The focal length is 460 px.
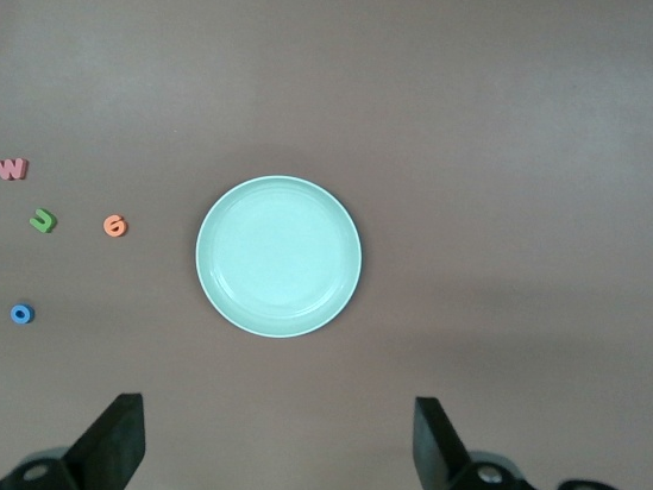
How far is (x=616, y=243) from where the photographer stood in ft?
1.912

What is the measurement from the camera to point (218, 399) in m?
0.610

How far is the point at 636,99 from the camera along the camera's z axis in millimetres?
553

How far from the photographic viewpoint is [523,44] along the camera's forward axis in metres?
0.540

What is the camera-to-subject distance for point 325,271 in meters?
0.575

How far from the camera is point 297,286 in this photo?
57.9 cm

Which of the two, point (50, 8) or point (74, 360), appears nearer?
point (50, 8)

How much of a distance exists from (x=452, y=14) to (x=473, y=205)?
224 millimetres

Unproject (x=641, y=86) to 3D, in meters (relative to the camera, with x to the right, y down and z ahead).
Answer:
(0.374, -0.189, 0.550)

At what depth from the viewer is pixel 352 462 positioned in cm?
62.9

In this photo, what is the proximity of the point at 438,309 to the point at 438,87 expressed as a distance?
27.4 cm

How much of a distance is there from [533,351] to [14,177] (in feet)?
2.275

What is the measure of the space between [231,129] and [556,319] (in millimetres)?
475

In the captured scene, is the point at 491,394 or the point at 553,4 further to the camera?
the point at 491,394

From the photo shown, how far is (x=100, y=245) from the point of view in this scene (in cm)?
57.2

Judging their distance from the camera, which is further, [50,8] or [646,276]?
[646,276]

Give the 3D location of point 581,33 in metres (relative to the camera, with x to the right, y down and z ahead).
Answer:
(0.297, -0.247, 0.539)

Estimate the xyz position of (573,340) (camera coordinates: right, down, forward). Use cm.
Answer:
(32.1, 12.4, 60.4)

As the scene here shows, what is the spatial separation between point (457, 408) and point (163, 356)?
0.395m

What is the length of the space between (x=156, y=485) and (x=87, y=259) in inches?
12.93

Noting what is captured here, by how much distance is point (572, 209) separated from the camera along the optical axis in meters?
0.574
